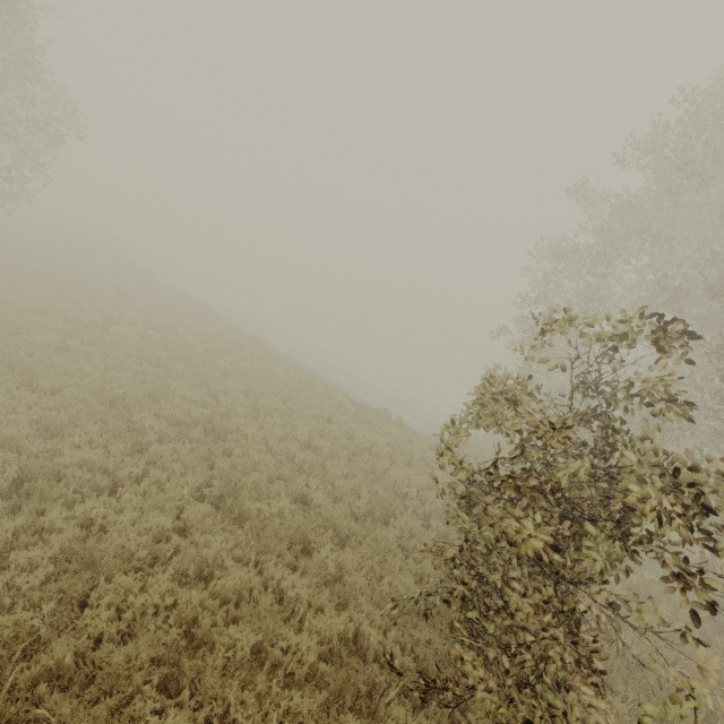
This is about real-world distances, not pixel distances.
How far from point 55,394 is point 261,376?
21.4 ft

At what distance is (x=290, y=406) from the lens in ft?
42.4

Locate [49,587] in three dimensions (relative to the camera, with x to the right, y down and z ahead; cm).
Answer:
(-403, 291, 467)

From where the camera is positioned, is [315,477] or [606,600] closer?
[606,600]

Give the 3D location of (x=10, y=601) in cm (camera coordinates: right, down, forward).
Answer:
(-422, 288, 435)

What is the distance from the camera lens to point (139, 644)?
467cm

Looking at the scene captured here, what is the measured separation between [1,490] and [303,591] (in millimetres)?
5577

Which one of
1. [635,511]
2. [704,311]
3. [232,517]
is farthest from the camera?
[704,311]

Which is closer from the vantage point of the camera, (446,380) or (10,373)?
(10,373)

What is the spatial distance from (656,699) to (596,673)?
15.8ft

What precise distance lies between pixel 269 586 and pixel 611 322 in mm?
6226

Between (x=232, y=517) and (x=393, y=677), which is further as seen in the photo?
(x=232, y=517)

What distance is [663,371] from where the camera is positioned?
3.49 metres

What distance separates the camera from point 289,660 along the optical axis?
5.23 meters

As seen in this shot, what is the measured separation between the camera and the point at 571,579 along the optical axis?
4195mm

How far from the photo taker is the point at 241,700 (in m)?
4.61

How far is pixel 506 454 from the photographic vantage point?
15.9 m

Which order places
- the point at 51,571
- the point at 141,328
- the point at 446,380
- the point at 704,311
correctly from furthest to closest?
the point at 446,380 → the point at 141,328 → the point at 704,311 → the point at 51,571

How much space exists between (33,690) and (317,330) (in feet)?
87.2

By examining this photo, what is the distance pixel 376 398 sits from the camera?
18156mm

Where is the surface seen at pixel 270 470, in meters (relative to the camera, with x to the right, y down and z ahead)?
(-2.23, 2.65, 8.87)

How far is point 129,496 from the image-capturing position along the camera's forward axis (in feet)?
22.1
